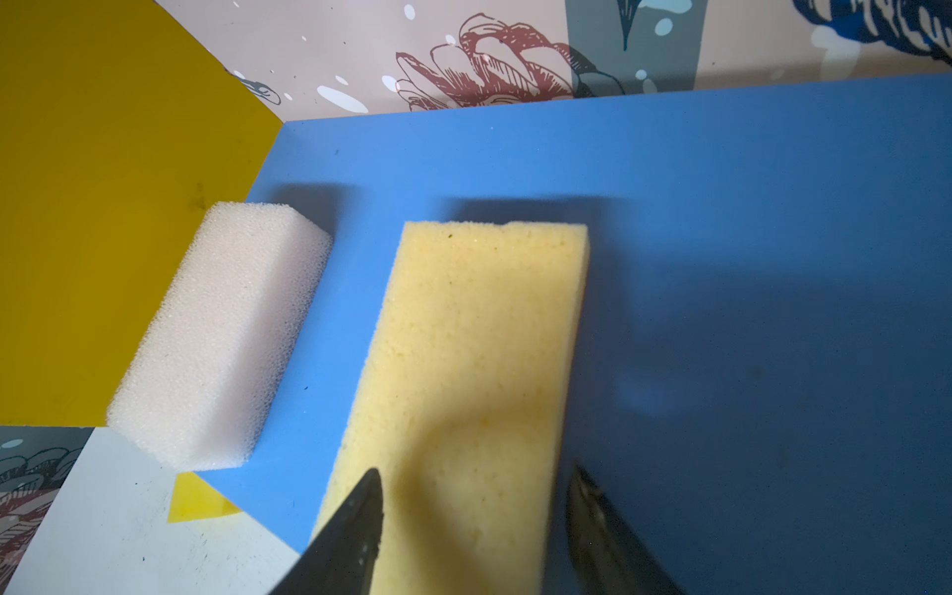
Prompt: Cropping steadily from the left border, which object starts losing pixels first: the cream sponge at (x=221, y=335) or the pale yellow sponge at (x=479, y=335)?
Response: the cream sponge

Prompt: If the image were rotated 180 degrees in its own plane, which side of the pale yellow sponge at (x=479, y=335) would the cream sponge at (x=221, y=335) be on, right or left?
Response: right

